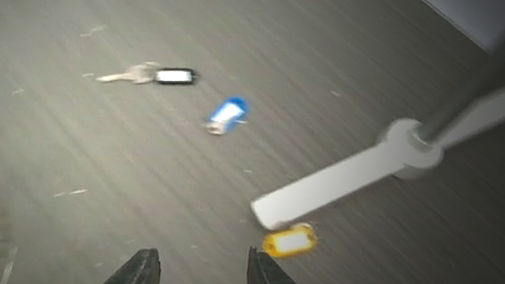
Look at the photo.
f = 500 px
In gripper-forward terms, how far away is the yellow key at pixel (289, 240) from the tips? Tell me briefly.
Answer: 180 mm along the approach axis.
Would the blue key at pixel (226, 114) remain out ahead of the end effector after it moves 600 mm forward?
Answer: No.
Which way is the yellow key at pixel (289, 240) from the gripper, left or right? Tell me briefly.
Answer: Looks like right.
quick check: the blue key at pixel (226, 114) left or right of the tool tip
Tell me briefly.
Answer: From what I can see, right.
